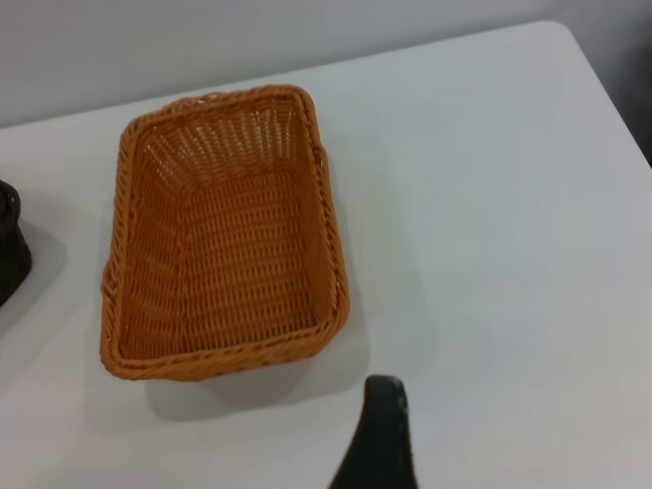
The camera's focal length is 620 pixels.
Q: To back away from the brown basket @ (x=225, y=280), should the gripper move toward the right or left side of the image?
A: Right.
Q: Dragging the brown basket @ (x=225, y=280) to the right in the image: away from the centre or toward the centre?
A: Toward the centre.
